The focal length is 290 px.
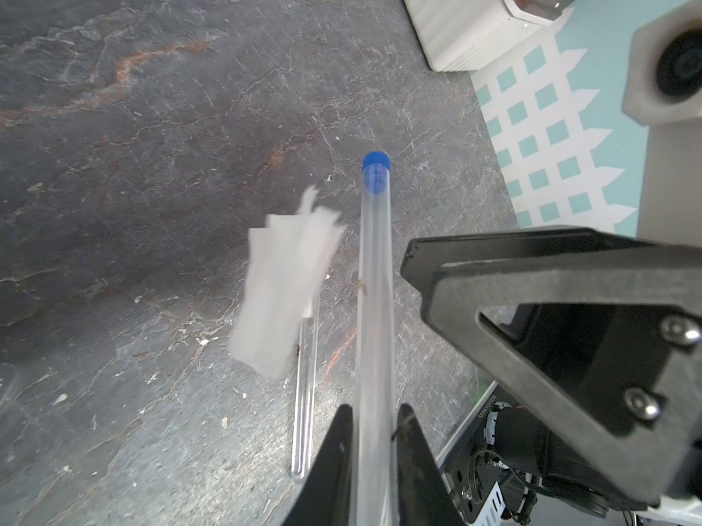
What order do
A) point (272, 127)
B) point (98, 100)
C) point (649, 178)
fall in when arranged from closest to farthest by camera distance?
1. point (649, 178)
2. point (98, 100)
3. point (272, 127)

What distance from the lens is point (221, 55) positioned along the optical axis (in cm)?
25.6

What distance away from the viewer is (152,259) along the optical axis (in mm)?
207

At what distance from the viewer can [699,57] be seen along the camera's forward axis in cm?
8.3

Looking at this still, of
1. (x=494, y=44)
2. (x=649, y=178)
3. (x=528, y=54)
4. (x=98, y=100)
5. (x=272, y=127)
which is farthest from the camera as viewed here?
(x=528, y=54)

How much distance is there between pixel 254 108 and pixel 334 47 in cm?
13.9

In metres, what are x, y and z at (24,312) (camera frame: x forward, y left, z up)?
(0.172, 0.175, -0.025)

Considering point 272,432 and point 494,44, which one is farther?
point 494,44

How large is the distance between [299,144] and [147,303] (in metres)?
0.18

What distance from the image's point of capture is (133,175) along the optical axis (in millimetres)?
208

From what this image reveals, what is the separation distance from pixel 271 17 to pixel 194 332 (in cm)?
28.6

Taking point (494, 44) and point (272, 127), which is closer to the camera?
point (272, 127)

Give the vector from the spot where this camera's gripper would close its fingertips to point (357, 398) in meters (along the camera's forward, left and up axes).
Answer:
(0.017, 0.004, 0.000)

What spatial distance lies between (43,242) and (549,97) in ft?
2.09

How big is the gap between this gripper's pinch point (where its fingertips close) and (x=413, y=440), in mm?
22

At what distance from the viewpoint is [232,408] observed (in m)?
0.22

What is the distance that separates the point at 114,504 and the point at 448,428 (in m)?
0.29

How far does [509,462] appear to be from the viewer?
332 mm

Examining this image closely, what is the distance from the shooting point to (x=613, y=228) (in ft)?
1.49

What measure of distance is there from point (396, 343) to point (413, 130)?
0.26 metres

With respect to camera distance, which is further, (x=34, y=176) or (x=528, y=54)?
(x=528, y=54)

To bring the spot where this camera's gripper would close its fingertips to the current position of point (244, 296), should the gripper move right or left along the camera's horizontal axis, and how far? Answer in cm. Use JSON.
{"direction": "left", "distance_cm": 8.9}

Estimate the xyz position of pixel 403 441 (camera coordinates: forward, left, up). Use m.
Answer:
(0.077, -0.014, -0.043)

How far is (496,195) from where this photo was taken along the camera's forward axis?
1.619 ft

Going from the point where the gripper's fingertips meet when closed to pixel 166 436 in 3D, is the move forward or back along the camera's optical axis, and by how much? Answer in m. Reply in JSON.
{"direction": "forward", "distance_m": 0.100}

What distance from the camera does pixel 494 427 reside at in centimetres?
35.3

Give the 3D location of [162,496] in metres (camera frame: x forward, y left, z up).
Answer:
(0.191, 0.114, -0.133)
